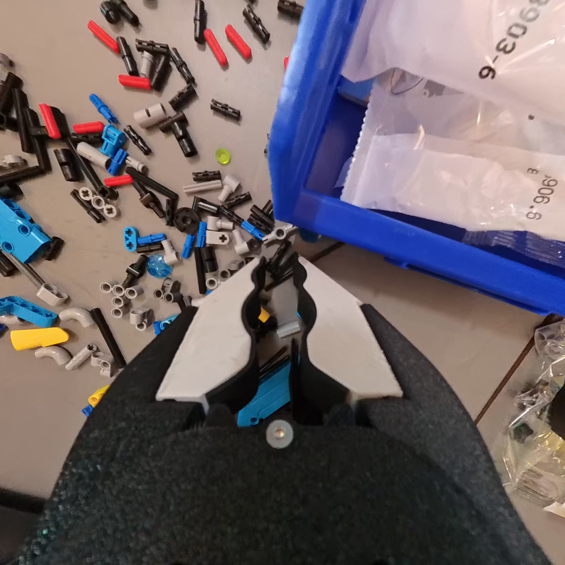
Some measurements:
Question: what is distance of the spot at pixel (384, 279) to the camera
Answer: About 161 millimeters

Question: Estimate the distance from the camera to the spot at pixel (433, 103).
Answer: About 113 millimeters

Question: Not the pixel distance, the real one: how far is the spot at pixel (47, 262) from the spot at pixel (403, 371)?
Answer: About 212 millimeters

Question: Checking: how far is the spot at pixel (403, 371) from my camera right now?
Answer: About 69 millimeters

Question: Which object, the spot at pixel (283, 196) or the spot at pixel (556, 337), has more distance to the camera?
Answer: The spot at pixel (556, 337)

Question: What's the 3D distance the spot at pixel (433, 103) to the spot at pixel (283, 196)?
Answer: About 98 millimeters

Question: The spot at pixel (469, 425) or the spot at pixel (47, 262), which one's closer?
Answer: The spot at pixel (469, 425)

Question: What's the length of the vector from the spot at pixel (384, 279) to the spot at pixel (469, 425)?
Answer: About 114 millimeters

